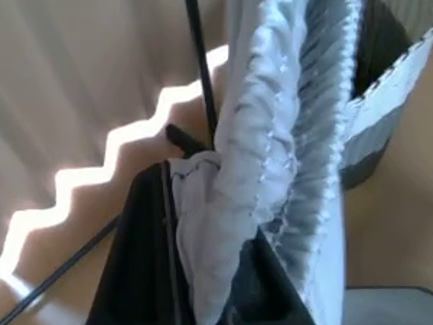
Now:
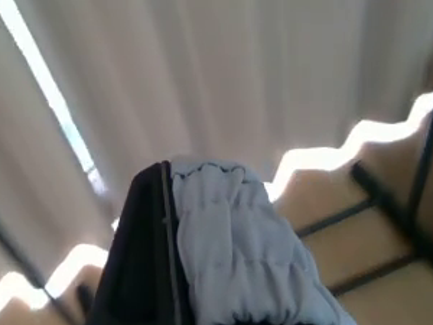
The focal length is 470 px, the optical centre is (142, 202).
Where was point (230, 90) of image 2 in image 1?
[32, 91]
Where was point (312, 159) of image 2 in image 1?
[132, 132]
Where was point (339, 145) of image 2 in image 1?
[151, 113]
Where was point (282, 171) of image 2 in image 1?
[109, 150]
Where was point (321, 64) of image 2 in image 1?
[107, 47]
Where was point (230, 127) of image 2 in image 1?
[45, 125]
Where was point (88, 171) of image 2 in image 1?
out of view
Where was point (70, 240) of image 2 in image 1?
out of view
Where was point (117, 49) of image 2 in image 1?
out of view
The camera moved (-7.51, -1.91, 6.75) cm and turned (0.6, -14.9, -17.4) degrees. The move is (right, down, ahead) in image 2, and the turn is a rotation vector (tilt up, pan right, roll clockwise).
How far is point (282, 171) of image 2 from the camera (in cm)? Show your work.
In image 1: (109, 150)
Lens distortion: small
With the camera's turn undone = (109, 150) rotated by (-0.6, 14.9, 17.4) degrees = (247, 165)
Parallax in x = 247 - 282 = -35 px
Pixels from centre = 247 - 142 = 105 px
Depth = (focal length * move right - pixels from centre * move ahead) / parallax = (470 * (-7.51) - 105 * 6.75) / (-35) = (-3529.7 - 708.75) / (-35) = -4238.45 / (-35) = 121.1 cm
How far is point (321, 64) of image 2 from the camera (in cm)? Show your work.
In image 1: (107, 47)
Lens distortion: small
With the camera's turn undone = (107, 47) rotated by (-0.6, 14.9, 17.4) degrees = (277, 64)
Parallax in x = 277 - 321 = -44 px
Pixels from centre = 277 - 142 = 135 px
Depth = (focal length * move right - pixels from centre * move ahead) / parallax = (470 * (-7.51) - 135 * 6.75) / (-44) = (-3529.7 - 911.25) / (-44) = -4440.95 / (-44) = 100.9 cm
